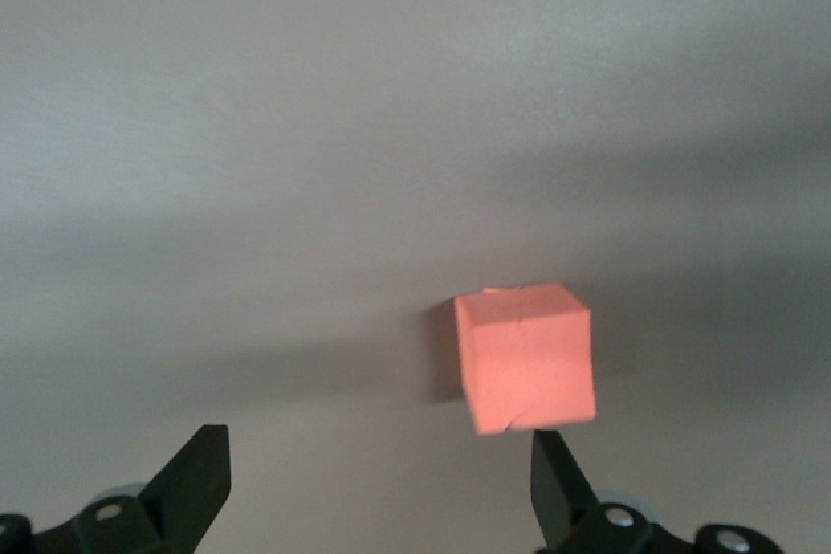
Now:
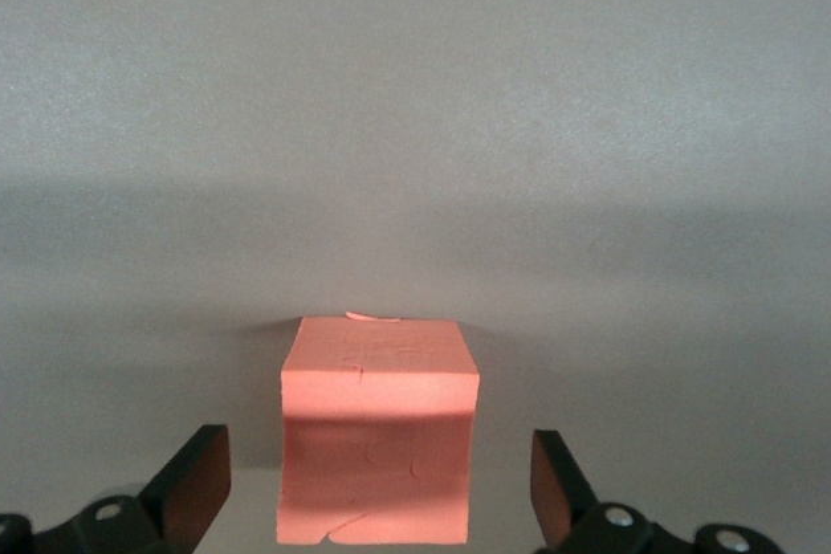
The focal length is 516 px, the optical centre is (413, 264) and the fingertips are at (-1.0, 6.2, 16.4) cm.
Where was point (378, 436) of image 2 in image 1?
[532, 359]
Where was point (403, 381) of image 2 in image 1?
[545, 321]
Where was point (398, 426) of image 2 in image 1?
[544, 350]
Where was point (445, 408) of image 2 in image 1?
[571, 336]
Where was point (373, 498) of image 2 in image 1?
[534, 398]
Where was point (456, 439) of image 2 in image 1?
[580, 354]
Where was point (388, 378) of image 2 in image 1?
[536, 321]
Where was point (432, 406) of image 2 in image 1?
[563, 335]
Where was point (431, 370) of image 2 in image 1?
[560, 312]
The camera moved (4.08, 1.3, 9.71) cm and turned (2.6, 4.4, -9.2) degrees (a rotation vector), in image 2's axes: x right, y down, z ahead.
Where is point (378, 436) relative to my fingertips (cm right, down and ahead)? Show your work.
In image 1: (532, 359)
Lens distortion: small
With the camera's turn undone = (532, 359) rotated by (-2.6, -4.4, 9.2) degrees = (474, 397)
Parallax in x = 474 - 378 = 96 px
Pixels from centre = 474 - 413 = 61 px
Depth = (focal length * move right - pixels from centre * move ahead) / parallax = (516 * 4.08 - 61 * 9.71) / 96 = (2105.28 - 592.31) / 96 = 1512.97 / 96 = 15.8 cm
Right of the camera = (x - centre x) * depth / focal length = (378 - 413) * 15.8 / 516 = -1.1 cm
Down from the camera = (y - centre y) * depth / focal length = (436 - 264) * 15.8 / 516 = 5.3 cm
From the fingertips = (right, down, depth) - fingertips = (-1.1, 5.3, 15.8) - (-1.0, 6.2, 16.4) = (-0.1, -0.9, -0.6) cm
If I closed now, would that point be between the fingertips? yes
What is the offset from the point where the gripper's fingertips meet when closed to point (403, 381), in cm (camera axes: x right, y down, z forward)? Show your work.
In image 1: (545, 321)
Lens distortion: small
With the camera's turn undone = (545, 321) rotated by (-2.6, -4.4, 9.2) degrees = (492, 361)
Parallax in x = 492 - 403 = 89 px
Pixels from centre = 492 - 413 = 79 px
Depth = (focal length * move right - pixels from centre * move ahead) / parallax = (516 * 4.08 - 79 * 9.71) / 89 = (2105.28 - 767.09) / 89 = 1338.19 / 89 = 15.0 cm
Right of the camera = (x - centre x) * depth / focal length = (403 - 413) * 15.0 / 516 = -0.3 cm
Down from the camera = (y - centre y) * depth / focal length = (381 - 264) * 15.0 / 516 = 3.4 cm
From the fingertips = (right, down, depth) - fingertips = (-0.3, 3.4, 15.0) - (-1.0, 6.2, 16.4) = (0.7, -2.8, -1.4) cm
If I closed now, would that point be between the fingertips? no
